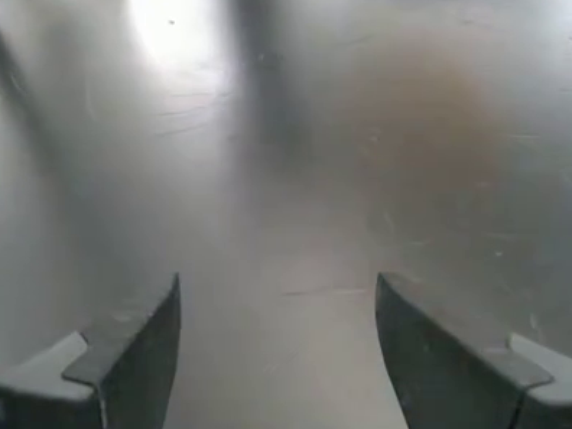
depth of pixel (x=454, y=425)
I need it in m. 0.080 m
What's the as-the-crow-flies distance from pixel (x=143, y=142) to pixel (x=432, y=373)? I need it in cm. 22.2 cm
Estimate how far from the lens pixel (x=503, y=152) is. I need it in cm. 23.7 cm
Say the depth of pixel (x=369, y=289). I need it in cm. 19.4 cm
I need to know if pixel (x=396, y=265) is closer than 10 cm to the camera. no
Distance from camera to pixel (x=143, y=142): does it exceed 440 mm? no
